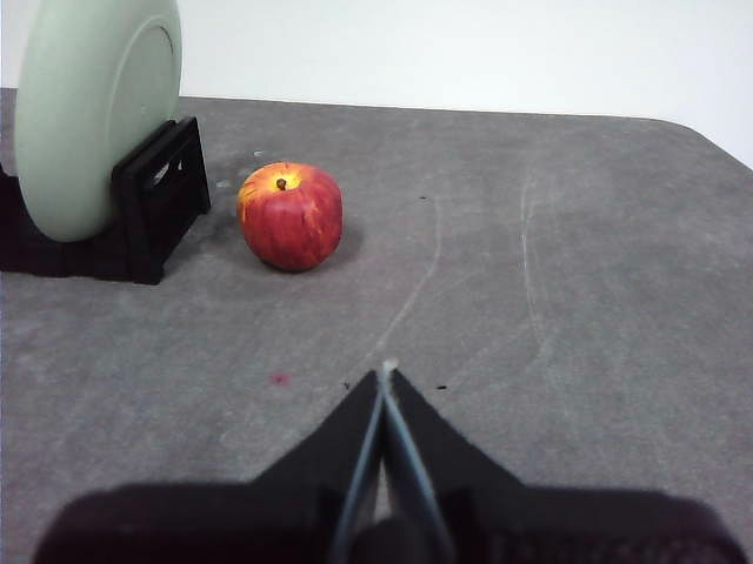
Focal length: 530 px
<question>Give me the position of the apple, taking the gripper's closed fingertip point as the reference, in cm along the camera axes (x right, y up, z backward).</question>
<answer>-6.3, 7.8, -20.8</answer>
